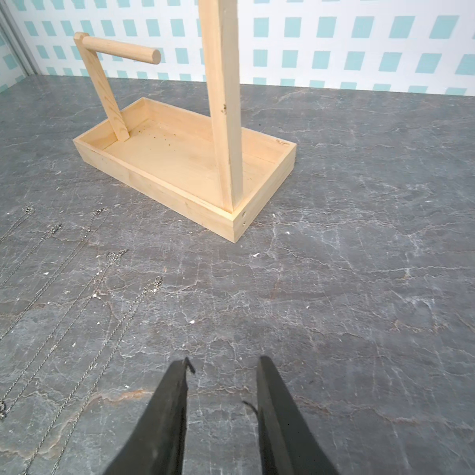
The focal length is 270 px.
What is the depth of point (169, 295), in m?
0.275
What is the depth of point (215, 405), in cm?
21.0
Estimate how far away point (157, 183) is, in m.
0.334
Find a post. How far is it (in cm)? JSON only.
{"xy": [228, 66], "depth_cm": 19.8}
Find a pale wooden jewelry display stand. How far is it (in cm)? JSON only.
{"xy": [191, 180], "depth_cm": 38.5}
